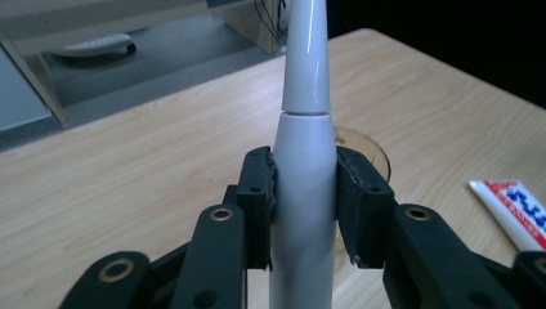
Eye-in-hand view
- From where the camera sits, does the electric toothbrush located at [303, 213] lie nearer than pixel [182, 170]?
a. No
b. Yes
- b
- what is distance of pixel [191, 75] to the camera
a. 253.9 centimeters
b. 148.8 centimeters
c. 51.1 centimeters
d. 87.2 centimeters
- b
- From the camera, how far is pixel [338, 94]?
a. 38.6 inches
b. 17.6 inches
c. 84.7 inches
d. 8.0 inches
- b
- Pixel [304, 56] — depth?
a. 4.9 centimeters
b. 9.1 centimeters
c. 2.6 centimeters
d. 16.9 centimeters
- b
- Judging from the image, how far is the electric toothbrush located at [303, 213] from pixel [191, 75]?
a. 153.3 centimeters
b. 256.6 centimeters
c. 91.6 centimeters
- a
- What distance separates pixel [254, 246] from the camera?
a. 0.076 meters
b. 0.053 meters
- a
